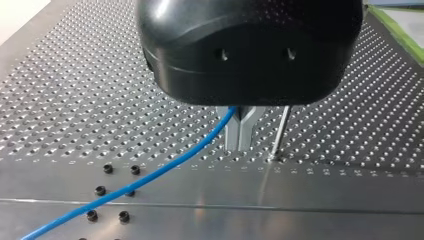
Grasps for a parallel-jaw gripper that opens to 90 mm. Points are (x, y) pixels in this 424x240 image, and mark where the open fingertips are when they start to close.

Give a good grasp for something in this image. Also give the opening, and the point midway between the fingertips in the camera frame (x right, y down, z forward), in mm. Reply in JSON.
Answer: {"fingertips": [[135, 178], [139, 206]], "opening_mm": 37, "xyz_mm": [-82, 65, 320]}

